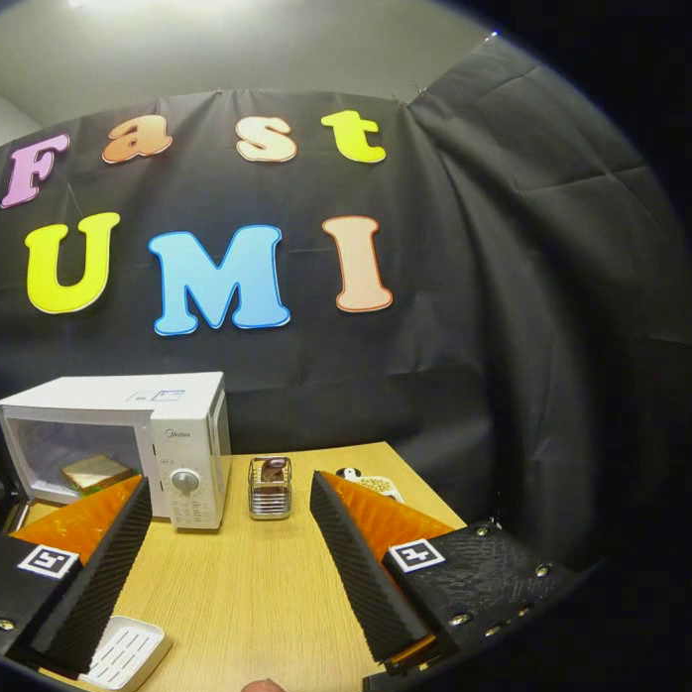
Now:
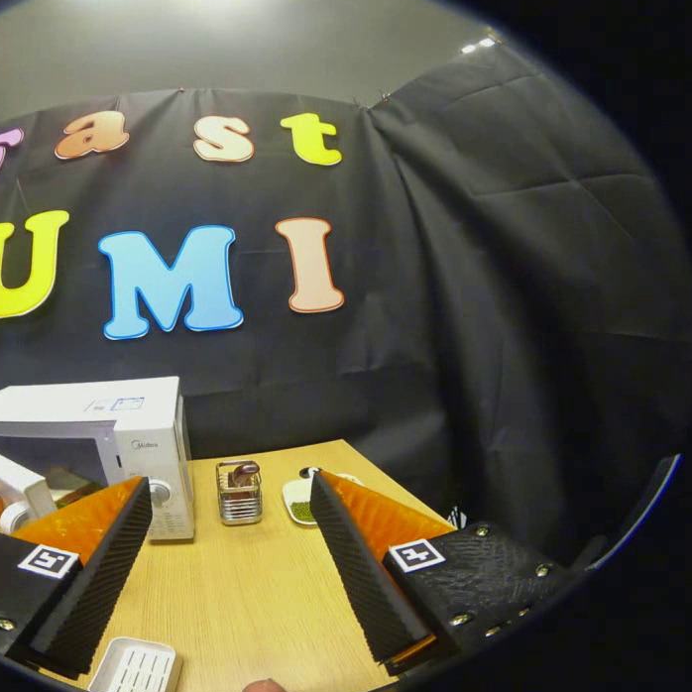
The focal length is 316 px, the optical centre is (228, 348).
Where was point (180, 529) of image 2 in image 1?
[206, 519]
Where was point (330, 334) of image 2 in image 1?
[378, 334]
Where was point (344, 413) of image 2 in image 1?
[389, 415]
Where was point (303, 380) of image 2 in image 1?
[349, 380]
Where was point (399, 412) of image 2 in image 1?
[444, 417]
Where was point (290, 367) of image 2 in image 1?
[336, 366]
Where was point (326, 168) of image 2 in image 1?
[371, 165]
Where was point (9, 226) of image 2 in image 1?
[63, 227]
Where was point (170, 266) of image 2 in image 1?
[217, 265]
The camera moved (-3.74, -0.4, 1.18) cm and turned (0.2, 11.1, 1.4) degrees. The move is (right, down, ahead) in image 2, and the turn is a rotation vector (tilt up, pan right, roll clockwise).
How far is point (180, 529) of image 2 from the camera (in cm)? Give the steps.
Match in image 1: (206, 519)
Lens distortion: too large to triangulate
Depth ≈ 40.3 cm
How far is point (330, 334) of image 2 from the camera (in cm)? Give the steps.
Match in image 1: (378, 334)
Lens distortion: too large to triangulate
Depth ≈ 81.8 cm
